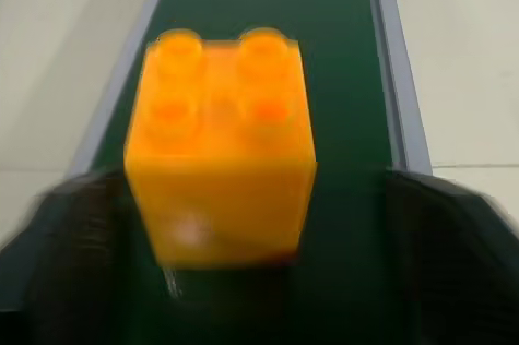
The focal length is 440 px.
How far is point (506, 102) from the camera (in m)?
0.215
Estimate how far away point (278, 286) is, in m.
0.087
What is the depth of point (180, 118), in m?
0.074
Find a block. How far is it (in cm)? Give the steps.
Pixel: (224, 150)
Opposite edges: (124, 153), (314, 143)
Size in pixels = sqrt((314 - 124)^2 + (153 - 143)^2) = 190 px
Actual size: about 3.2 cm
Depth = focal length * actual size / size in pixels = 440 * 3.2 / 190 = 7.4 cm
